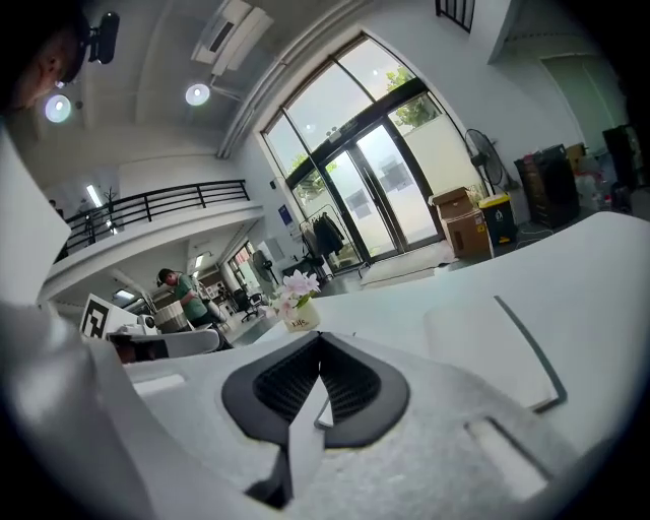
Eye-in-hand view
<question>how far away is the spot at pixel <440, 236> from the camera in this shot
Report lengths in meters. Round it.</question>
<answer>2.30 m or so.</answer>
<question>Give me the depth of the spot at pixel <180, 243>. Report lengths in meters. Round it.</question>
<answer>2.79 m, roughly.</answer>
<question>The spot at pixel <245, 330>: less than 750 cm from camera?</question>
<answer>Yes.</answer>
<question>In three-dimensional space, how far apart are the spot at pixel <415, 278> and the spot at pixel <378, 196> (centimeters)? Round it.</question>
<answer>Looks like 167 cm.</answer>
